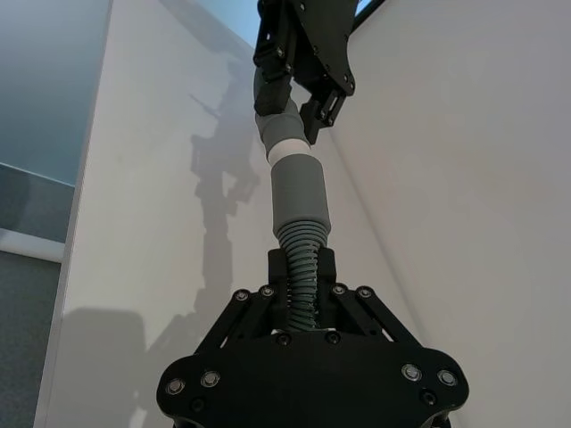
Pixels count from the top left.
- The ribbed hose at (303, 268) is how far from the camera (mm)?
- 166 millimetres
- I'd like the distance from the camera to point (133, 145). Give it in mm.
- 350 millimetres
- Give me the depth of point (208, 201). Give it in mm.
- 368 millimetres
